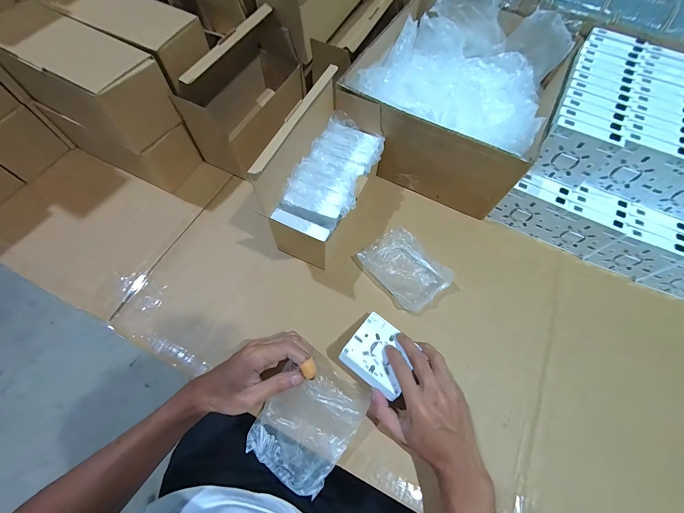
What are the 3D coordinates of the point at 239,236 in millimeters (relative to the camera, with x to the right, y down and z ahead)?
(-175, -34, 508)

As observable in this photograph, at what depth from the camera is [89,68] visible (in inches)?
20.36

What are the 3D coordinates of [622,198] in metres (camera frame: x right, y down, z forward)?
(0.437, -0.090, 0.461)

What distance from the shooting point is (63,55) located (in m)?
0.46

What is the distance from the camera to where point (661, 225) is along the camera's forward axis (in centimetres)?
44.7

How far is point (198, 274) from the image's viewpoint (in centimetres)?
47.7

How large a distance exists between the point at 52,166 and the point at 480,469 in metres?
0.82

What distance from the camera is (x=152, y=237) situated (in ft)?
1.60

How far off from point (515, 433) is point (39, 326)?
161.6cm

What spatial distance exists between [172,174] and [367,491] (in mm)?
610

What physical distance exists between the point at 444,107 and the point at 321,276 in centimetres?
33.3

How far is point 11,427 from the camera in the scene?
100.4 centimetres

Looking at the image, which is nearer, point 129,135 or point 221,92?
point 129,135

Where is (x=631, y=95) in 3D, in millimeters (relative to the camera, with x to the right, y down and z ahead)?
(417, -232, 427)

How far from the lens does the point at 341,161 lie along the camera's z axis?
1.511 ft

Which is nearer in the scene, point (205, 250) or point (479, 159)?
point (479, 159)

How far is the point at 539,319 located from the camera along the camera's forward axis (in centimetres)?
46.7

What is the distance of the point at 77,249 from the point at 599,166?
0.79 meters

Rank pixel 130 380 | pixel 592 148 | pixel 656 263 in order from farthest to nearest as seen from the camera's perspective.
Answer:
pixel 130 380 > pixel 656 263 > pixel 592 148

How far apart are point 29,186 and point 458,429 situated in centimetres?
77.7

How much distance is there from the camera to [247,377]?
1.093 feet

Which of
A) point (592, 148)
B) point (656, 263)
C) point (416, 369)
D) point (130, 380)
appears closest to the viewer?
point (416, 369)

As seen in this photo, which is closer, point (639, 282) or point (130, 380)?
point (639, 282)
